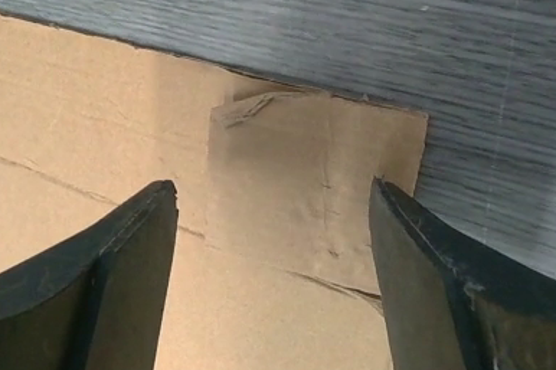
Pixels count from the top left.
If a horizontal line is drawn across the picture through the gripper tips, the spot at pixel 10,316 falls below it.
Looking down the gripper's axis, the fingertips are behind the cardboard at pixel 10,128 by 5.4 cm.
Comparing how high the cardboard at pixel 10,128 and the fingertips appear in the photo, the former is higher.
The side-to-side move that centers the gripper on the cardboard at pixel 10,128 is 9.9 cm left.
